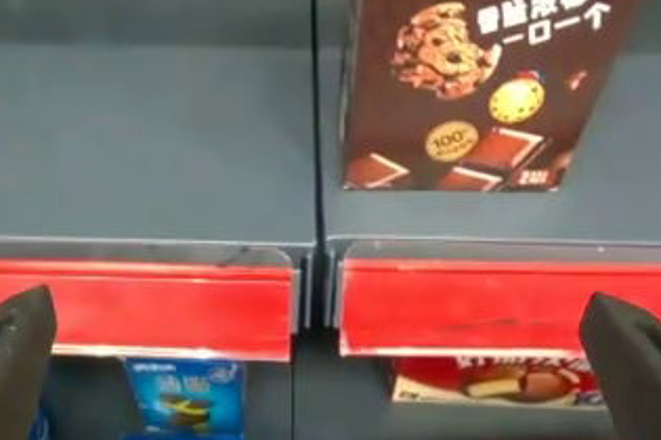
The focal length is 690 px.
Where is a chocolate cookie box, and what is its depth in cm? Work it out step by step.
Location: (489, 32)
Edges: (345, 74), (607, 74)
Apparent span = 607 - 345 = 262 px
Actual span ≈ 9.3 cm
Depth = focal length × actual span / apparent span = 690 × 9.3 / 262 = 24.5 cm
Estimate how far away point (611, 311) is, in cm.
11.4
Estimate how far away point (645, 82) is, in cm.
32.7
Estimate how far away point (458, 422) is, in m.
0.659
